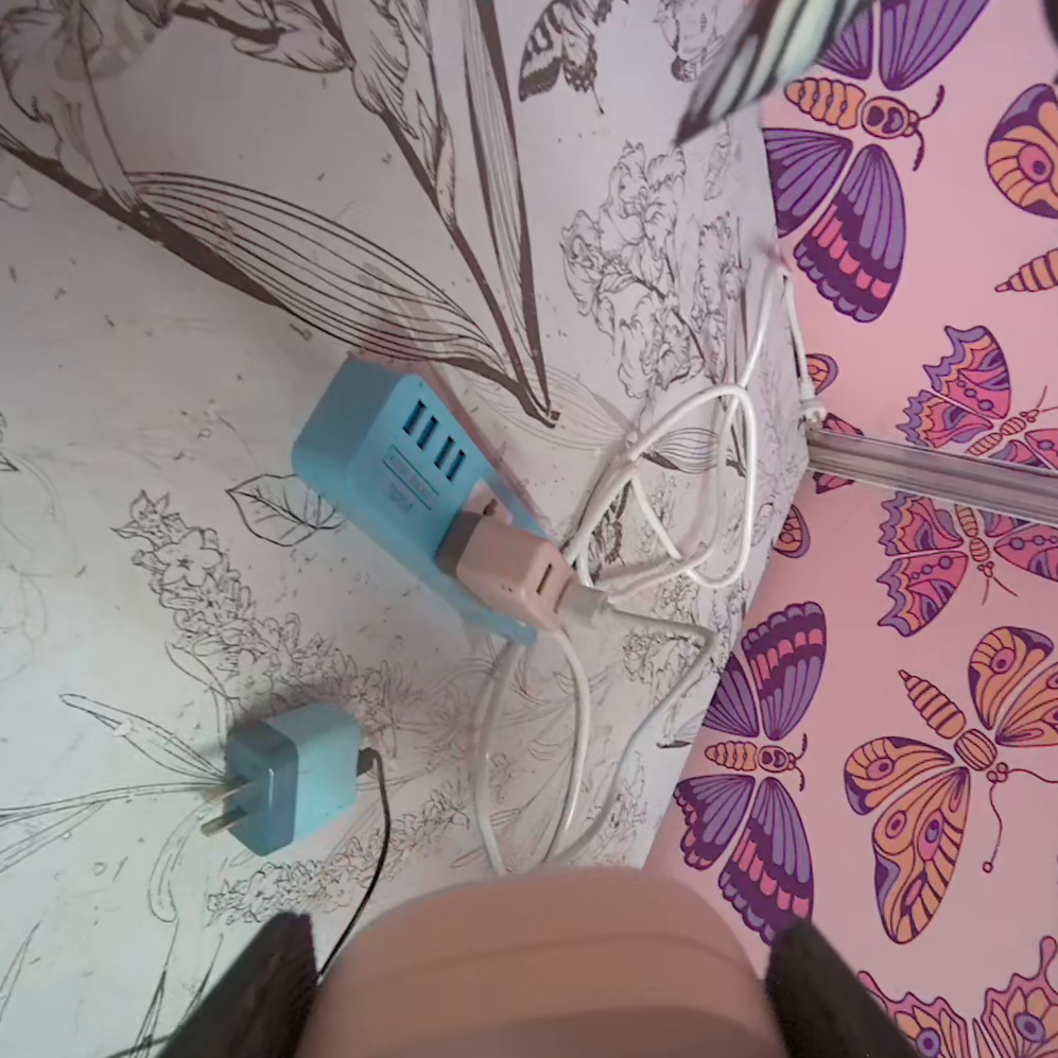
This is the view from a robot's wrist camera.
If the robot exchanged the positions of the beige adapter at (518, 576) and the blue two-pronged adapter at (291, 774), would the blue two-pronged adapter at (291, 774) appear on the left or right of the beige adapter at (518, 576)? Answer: right
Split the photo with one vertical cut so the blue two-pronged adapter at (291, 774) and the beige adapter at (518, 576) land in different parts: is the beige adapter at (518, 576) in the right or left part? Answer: right
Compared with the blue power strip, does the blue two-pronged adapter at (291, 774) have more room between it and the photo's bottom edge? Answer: no
